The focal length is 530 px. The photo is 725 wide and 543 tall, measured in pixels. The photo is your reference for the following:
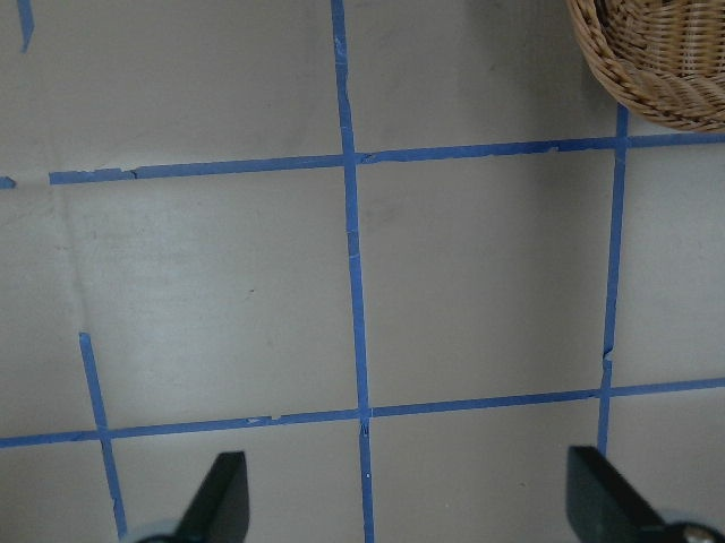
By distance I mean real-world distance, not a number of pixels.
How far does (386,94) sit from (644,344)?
0.34 metres

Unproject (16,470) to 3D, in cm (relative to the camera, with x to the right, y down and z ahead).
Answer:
(-33.4, 19.0, 50.1)

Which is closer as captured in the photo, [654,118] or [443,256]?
[654,118]

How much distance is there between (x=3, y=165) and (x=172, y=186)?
137 millimetres

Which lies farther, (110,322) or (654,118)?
(110,322)

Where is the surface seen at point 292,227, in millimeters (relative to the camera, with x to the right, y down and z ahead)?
(-62, -38, 456)

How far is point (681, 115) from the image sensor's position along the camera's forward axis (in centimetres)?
38.5

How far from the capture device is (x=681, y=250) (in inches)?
18.97

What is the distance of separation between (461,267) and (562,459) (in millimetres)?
231

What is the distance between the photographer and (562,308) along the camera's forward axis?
1.606ft

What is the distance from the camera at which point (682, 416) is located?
525 millimetres

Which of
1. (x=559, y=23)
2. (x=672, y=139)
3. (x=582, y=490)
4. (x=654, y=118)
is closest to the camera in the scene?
(x=582, y=490)

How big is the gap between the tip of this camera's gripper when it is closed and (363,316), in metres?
0.32

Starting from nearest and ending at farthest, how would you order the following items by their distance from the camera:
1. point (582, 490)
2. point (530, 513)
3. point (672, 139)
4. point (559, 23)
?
1. point (582, 490)
2. point (559, 23)
3. point (672, 139)
4. point (530, 513)

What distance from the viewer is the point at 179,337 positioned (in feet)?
1.56

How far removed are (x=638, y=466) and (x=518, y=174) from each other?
0.33 metres

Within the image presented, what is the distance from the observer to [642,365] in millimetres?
509

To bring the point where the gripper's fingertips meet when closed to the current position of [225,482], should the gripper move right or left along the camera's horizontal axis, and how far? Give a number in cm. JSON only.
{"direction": "left", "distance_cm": 4.5}

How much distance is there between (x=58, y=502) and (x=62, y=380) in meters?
0.13

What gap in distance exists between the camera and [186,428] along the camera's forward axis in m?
0.50

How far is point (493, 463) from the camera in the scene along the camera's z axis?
0.53 metres

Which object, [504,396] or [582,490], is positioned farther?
[504,396]

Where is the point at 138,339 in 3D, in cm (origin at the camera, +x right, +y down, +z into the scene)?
(-20.4, 6.2, 47.5)

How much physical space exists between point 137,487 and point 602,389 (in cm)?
46.2

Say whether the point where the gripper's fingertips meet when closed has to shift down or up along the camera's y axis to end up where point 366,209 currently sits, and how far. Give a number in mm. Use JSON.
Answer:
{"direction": "up", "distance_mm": 111}

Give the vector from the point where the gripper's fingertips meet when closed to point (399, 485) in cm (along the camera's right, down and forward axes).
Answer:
(2.3, 15.7, 36.6)

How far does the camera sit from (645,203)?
46.9 centimetres
